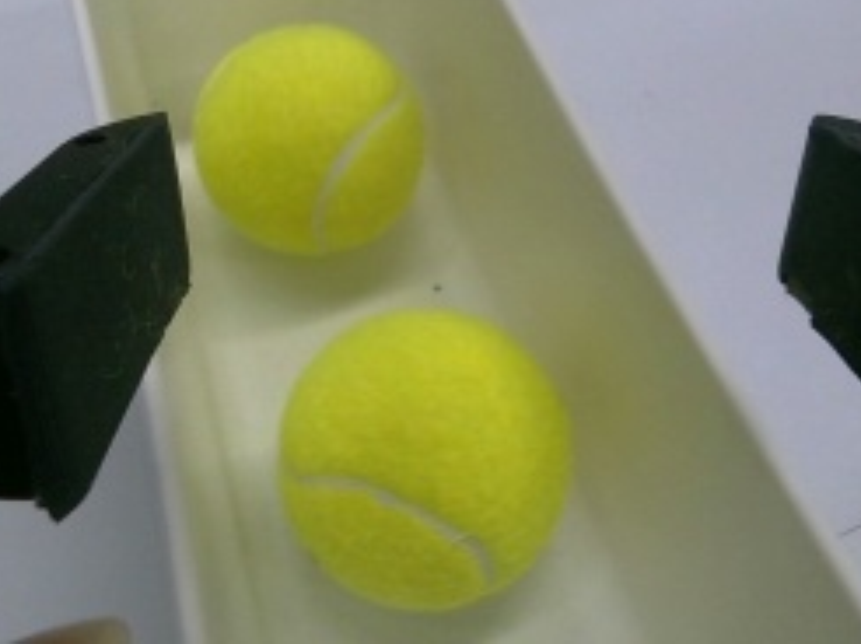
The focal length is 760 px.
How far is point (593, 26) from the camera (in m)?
0.308
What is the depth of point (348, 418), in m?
0.163
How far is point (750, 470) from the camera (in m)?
0.130
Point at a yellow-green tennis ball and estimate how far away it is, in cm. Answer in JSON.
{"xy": [425, 474], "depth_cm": 15.8}
